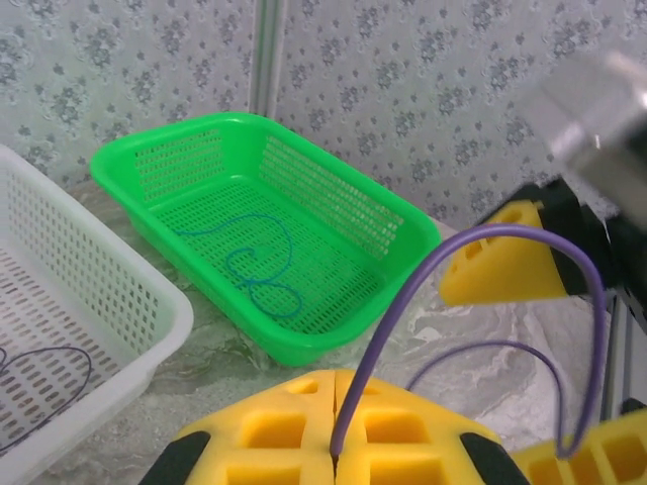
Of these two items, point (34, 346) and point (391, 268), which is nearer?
point (34, 346)

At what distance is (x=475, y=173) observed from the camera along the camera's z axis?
2.159 feet

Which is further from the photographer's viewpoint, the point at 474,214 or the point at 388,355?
the point at 474,214

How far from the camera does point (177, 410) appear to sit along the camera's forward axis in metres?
0.35

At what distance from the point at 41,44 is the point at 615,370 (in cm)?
79.5

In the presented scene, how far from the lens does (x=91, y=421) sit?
0.24 metres

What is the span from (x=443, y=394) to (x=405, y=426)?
1.266 feet

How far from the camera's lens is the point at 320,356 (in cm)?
42.4

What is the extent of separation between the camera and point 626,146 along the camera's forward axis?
0.09 m

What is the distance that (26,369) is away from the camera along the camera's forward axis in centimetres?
34.8

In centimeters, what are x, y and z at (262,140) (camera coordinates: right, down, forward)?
(-9.9, -15.3, 59.3)

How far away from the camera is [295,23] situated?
0.71 metres

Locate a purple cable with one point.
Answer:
[388,318]

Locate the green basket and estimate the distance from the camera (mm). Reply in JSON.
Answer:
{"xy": [349, 265], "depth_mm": 530}

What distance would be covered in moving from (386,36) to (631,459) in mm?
657

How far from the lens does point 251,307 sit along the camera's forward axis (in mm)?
334

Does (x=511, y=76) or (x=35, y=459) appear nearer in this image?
(x=35, y=459)

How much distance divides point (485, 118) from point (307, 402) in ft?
2.07

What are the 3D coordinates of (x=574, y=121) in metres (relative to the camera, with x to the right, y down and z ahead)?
(0.064, -0.032, 0.102)
